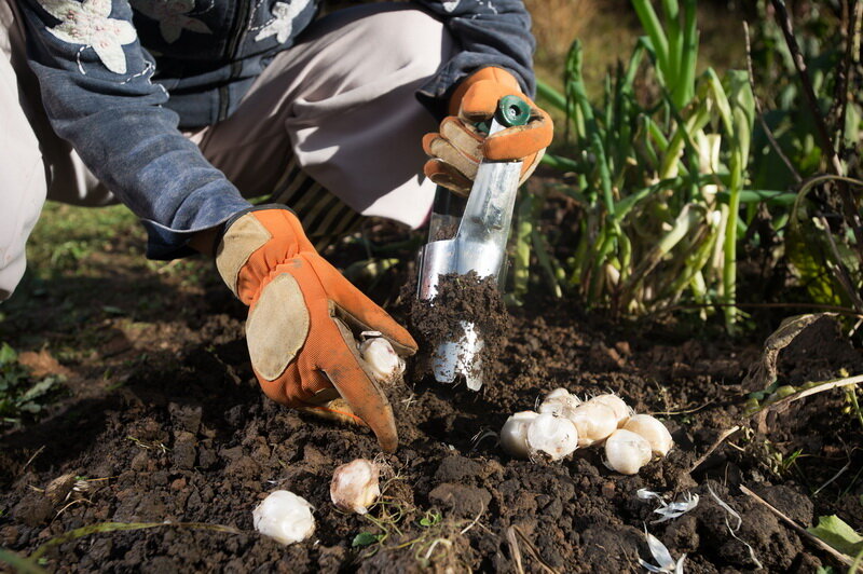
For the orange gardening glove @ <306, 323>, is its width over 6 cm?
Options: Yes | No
Yes
